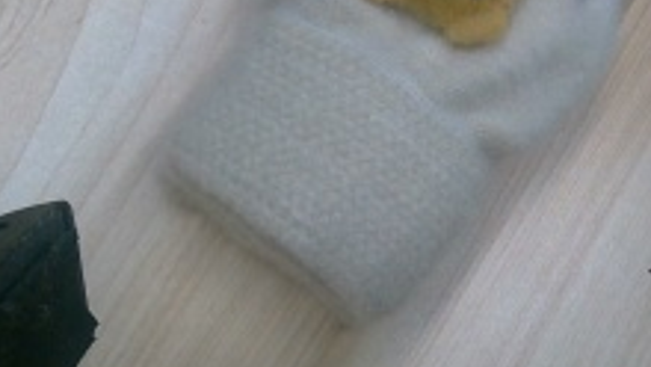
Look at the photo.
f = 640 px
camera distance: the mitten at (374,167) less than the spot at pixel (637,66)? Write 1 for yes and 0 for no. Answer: 1
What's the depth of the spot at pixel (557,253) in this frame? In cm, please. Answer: Roughly 19.5 centimeters from the viewpoint.
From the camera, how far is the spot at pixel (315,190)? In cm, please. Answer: Around 15.2 centimeters.
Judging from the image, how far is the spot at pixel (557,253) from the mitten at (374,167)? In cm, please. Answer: I get 7.7 centimeters.
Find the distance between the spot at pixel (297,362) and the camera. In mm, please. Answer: 179 millimeters, roughly.
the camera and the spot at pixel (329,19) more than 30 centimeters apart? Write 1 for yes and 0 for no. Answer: 0
